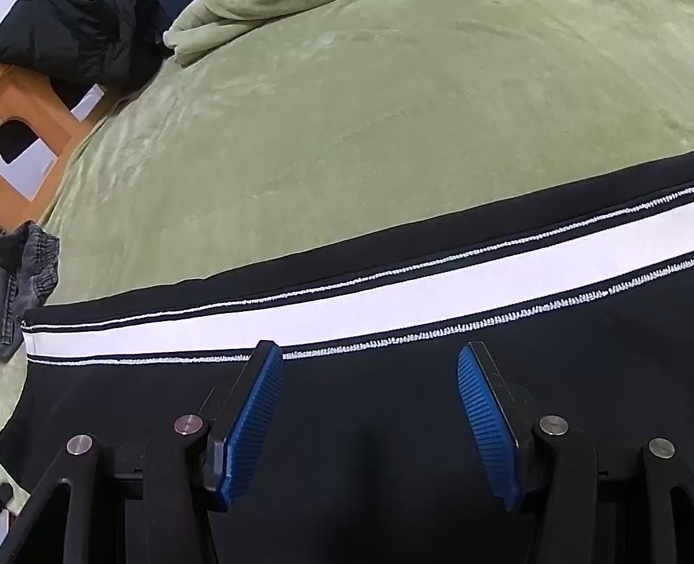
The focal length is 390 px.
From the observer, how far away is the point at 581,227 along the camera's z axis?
0.621 ft

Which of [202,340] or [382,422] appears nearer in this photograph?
[382,422]

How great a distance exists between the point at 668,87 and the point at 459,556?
38.7cm

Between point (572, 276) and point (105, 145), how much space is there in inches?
32.78

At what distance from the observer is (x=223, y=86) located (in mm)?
536

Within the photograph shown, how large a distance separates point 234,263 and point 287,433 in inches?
6.06

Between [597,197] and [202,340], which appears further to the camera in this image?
[202,340]

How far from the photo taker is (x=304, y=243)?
291 millimetres

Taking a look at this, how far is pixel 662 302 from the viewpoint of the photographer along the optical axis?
0.154m

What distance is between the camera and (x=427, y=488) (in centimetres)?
17.0

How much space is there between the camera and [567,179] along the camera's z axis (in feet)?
0.743

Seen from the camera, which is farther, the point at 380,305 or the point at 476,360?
the point at 380,305

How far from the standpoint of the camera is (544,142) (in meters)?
0.248

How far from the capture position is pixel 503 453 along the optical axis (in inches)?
2.91

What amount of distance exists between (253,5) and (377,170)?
56.8 cm

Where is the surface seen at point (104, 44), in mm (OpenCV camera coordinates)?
(-579, -531, 642)

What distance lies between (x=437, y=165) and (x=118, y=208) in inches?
17.62

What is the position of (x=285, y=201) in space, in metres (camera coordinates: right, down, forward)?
(-0.053, -0.068, 0.325)

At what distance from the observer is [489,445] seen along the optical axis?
84 mm

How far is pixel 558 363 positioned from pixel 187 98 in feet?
2.225

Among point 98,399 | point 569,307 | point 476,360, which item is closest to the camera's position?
point 476,360

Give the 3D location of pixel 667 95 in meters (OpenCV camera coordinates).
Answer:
(0.276, -0.156, 0.217)

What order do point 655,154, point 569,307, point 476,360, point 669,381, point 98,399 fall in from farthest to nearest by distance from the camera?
point 98,399 → point 655,154 → point 569,307 → point 669,381 → point 476,360
